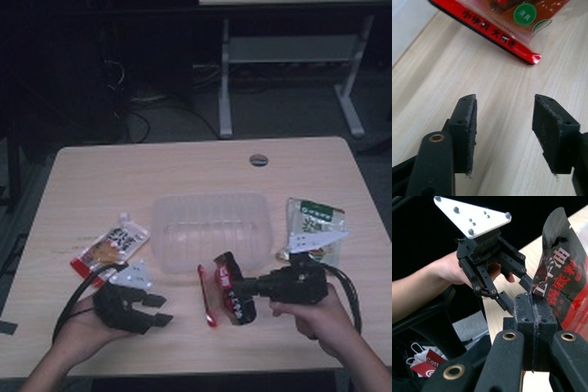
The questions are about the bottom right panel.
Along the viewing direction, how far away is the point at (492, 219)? Approx. 23.3 centimeters
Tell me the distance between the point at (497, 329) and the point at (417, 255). Approx. 97.3 centimeters
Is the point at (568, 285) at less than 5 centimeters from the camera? No
